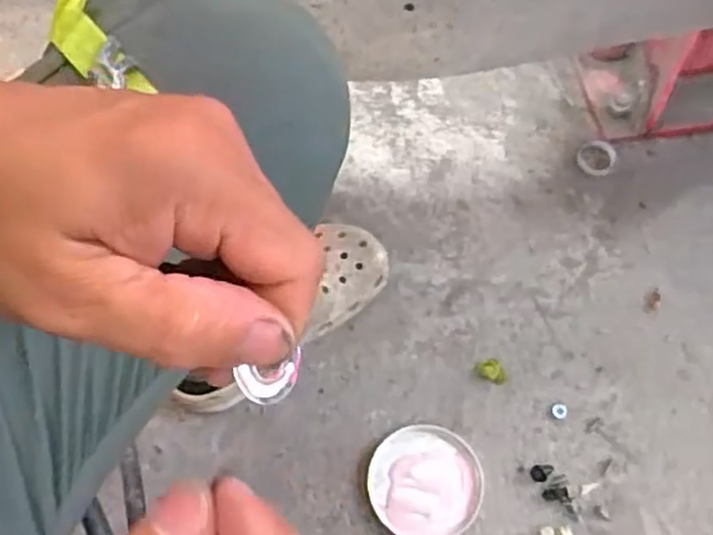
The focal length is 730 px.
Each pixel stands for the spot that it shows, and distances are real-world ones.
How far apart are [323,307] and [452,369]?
148 millimetres

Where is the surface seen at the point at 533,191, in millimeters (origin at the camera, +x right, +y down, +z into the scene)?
(204, -88, 843)

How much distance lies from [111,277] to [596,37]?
638 millimetres

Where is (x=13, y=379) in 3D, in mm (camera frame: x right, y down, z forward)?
(-149, 49, 318)

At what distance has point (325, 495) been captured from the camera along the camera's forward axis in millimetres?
691

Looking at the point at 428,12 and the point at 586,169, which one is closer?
the point at 428,12

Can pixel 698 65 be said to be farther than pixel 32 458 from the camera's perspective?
Yes

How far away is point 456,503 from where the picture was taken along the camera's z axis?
68.2 centimetres

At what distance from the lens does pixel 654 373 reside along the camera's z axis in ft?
2.495

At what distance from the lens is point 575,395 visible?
0.743m

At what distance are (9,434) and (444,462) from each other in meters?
0.462

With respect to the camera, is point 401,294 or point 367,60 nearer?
point 367,60

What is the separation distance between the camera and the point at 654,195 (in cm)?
85.1

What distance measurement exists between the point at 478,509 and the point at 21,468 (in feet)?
1.539

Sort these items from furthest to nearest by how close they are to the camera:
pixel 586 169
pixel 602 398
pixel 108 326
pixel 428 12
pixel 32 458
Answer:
pixel 586 169 → pixel 602 398 → pixel 428 12 → pixel 32 458 → pixel 108 326

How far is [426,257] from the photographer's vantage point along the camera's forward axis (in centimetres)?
80.4

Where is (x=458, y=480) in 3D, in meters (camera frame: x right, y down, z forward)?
(0.096, 0.201, 0.691)

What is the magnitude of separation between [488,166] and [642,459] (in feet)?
1.177

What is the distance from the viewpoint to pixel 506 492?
27.56 inches

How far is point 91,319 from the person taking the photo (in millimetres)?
173

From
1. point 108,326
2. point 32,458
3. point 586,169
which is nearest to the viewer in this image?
point 108,326

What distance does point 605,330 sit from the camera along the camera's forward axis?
2.547 ft

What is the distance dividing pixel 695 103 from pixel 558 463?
485 millimetres
